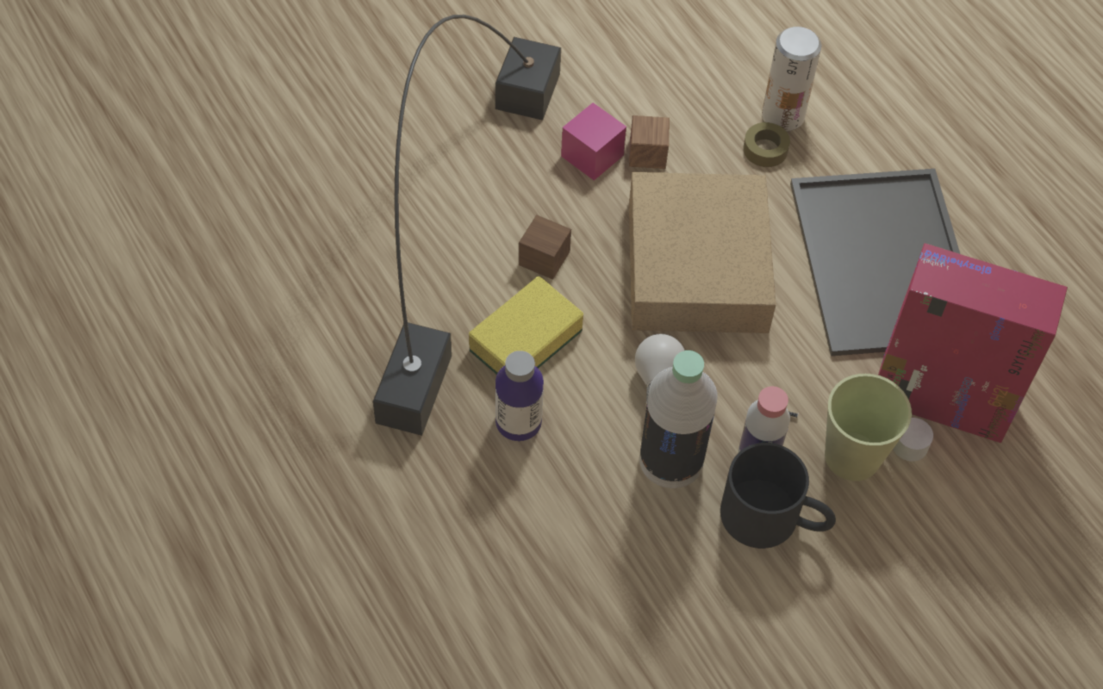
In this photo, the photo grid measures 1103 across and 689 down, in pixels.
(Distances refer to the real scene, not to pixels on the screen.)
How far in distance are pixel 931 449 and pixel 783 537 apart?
0.678 ft

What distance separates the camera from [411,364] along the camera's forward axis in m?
1.805

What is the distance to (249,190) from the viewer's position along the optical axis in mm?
1996

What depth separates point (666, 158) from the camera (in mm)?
2013

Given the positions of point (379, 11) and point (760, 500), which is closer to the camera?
point (760, 500)

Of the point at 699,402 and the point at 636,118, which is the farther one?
the point at 636,118

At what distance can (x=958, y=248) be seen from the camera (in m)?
1.966

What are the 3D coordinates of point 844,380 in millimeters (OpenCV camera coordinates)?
(303, 37, 1758)

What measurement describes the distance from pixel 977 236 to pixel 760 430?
1.432 ft

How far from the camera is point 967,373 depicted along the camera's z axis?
1.758m

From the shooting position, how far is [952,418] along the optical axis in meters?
1.831

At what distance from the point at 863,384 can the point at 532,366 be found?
13.70 inches

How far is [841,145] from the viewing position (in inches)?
81.04

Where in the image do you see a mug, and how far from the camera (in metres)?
[769,489], 1.794 metres

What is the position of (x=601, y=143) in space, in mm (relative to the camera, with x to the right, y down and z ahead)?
(58, -235, 1981)

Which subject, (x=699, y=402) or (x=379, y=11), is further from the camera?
(x=379, y=11)

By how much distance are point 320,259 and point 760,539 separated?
600 mm

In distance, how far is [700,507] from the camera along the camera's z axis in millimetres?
1784
